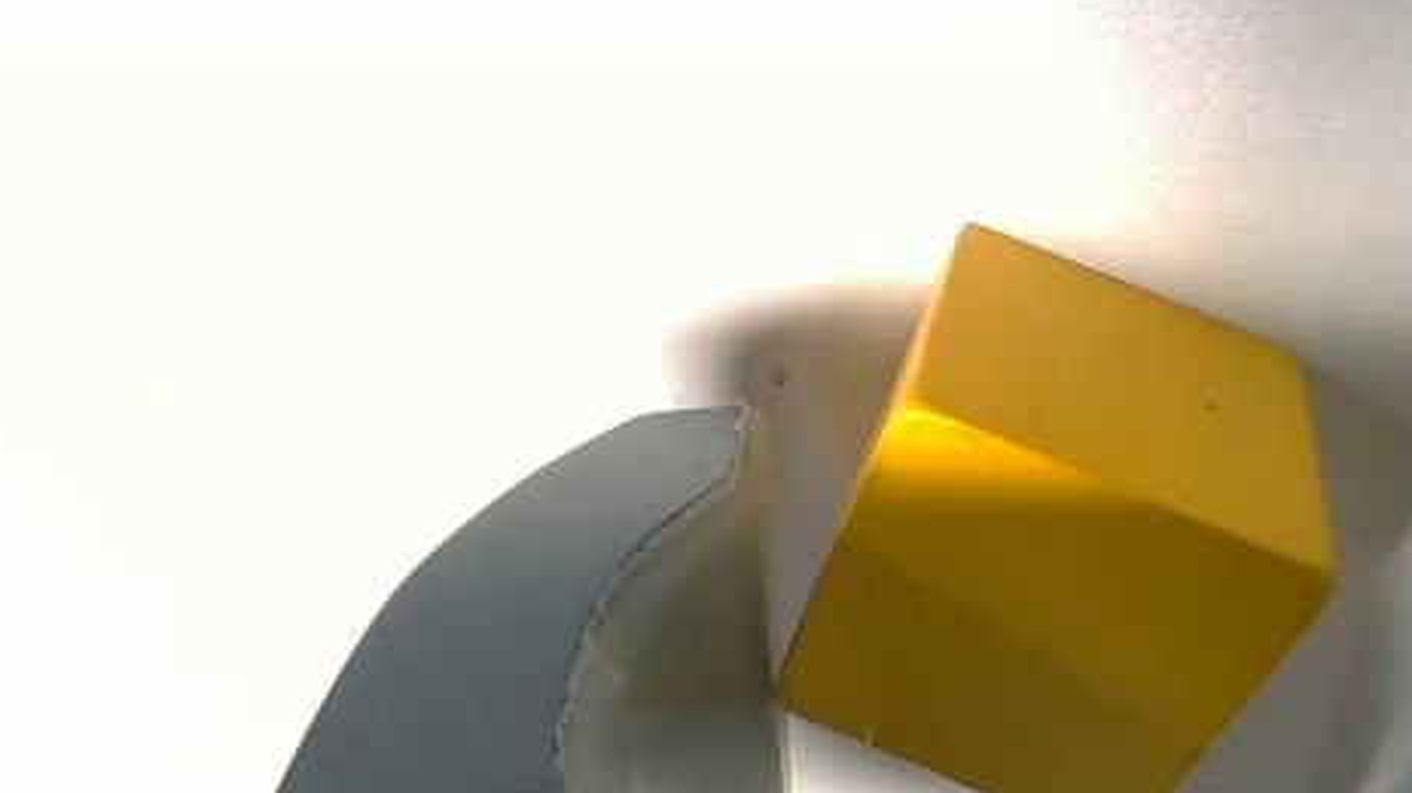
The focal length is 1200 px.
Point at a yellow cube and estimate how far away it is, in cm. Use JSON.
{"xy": [1065, 562], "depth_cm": 10.1}
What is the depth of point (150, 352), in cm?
17.4
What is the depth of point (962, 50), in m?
0.119
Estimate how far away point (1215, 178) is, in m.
0.119
